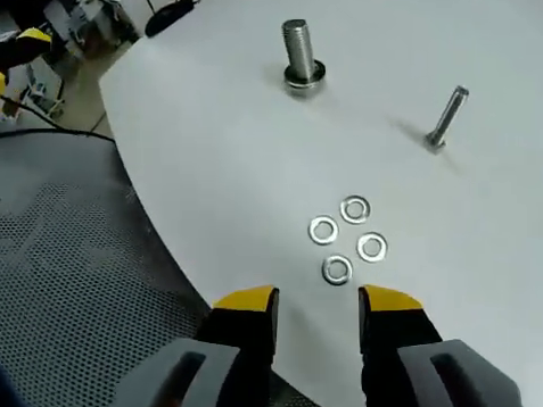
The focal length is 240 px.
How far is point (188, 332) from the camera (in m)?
0.14
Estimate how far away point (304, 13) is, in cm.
26.3
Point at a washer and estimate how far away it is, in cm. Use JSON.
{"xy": [371, 237], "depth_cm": 14.7}
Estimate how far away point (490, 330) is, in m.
0.11
